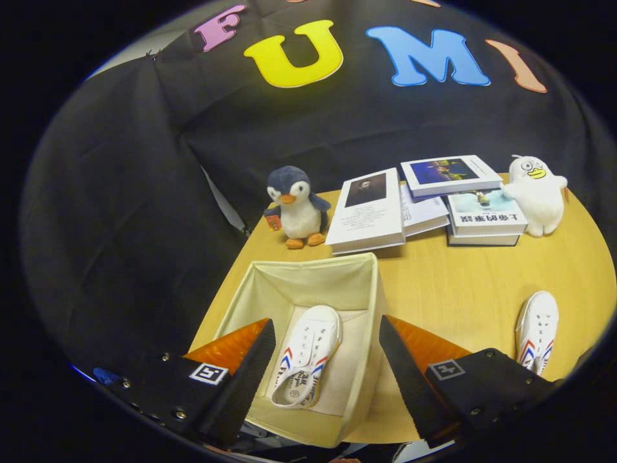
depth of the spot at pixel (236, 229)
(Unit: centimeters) 110.2 centimetres
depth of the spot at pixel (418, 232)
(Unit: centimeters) 39.8 centimetres
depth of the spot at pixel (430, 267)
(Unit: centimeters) 35.9 centimetres
